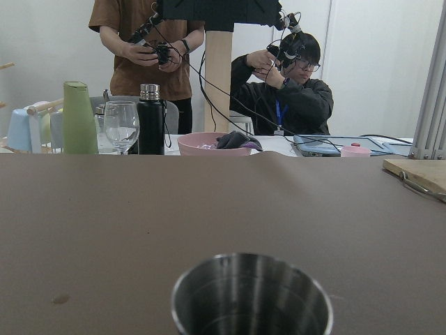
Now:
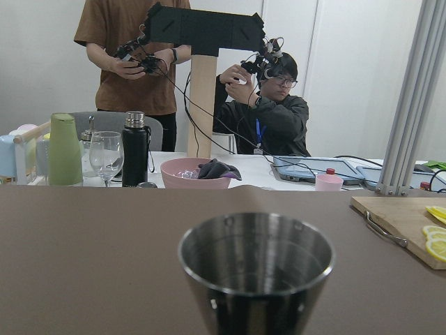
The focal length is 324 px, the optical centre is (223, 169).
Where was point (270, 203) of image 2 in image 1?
[294, 166]
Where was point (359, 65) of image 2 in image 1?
[380, 48]
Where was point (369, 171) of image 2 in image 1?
[396, 146]
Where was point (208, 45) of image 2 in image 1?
[223, 19]
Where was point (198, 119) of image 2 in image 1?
[214, 98]
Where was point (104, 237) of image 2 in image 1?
[119, 195]
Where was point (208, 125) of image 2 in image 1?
[225, 105]
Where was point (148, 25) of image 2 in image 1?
[160, 3]
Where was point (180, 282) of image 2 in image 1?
[202, 233]
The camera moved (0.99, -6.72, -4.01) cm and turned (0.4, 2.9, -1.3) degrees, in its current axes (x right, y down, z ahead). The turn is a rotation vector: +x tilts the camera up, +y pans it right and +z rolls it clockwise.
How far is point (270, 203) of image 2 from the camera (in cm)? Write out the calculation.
Match in image 1: (294, 166)
Lens distortion: small
Corrected for the turn = (294, 166) rotated by (-0.4, -2.9, 1.3) degrees = (277, 170)
Disparity in y = 170 - 203 = -33 px
Pixels from centre = 170 - 169 = 1 px
Depth = (focal length * move down - pixels from centre * move ahead) / disparity = (324 * (-6.72) - 1 * (-4.01)) / (-33) = (-2177.28 - (-4.01)) / (-33) = -2173.27 / (-33) = 65.9 cm
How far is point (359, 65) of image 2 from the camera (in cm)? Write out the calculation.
Match in image 1: (380, 48)
Lens distortion: small
Corrected for the turn = (380, 48) rotated by (-0.4, -2.9, 1.3) degrees = (362, 57)
Disparity in y = 57 - 65 = -8 px, too small to triangulate
Estimated depth ~ 272.1 cm
